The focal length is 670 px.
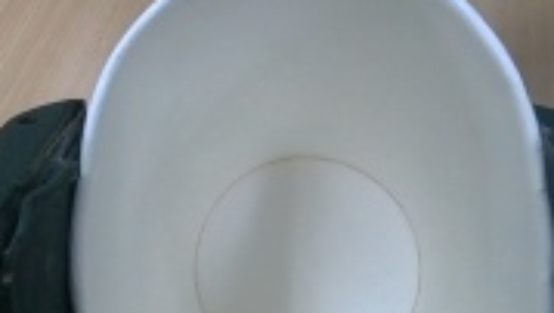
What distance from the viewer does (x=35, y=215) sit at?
0.08 meters

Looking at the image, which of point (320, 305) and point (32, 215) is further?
point (320, 305)

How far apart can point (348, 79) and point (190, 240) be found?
0.04m

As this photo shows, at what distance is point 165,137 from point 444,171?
4.5 cm

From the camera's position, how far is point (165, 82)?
0.332 ft

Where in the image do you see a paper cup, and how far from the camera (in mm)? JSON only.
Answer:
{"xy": [307, 252], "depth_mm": 126}

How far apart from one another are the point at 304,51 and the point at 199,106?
0.76 inches

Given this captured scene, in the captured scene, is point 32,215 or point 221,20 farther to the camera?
point 221,20

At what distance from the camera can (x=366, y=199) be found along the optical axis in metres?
0.12

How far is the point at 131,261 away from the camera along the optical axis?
10.2 cm

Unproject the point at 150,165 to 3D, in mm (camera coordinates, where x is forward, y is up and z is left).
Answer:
(105, -1, 20)

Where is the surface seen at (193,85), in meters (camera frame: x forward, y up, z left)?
(0.105, 0.011, 0.013)

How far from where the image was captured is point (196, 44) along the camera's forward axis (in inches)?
3.97

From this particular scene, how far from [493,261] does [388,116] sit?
30 mm

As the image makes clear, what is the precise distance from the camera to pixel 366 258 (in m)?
0.12

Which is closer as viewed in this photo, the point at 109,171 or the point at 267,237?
the point at 109,171

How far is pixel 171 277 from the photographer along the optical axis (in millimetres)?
116

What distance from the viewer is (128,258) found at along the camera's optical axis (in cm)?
10.2
